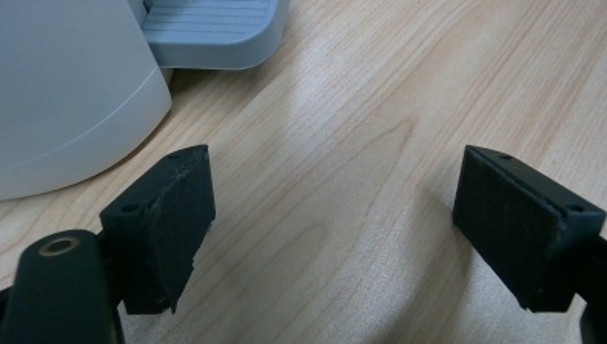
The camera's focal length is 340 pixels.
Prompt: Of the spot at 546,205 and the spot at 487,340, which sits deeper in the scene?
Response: The spot at 487,340

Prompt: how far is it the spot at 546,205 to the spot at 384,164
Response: Approx. 5.5 centimetres

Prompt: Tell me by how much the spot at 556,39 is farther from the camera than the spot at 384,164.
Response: Approx. 2.4 centimetres

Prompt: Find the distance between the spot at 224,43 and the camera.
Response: Approx. 9.3 centimetres

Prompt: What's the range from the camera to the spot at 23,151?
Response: Approx. 8.9 centimetres

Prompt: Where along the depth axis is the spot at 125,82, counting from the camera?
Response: Approx. 9.2 centimetres

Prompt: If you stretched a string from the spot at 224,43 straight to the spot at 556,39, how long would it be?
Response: Approx. 13.4 centimetres

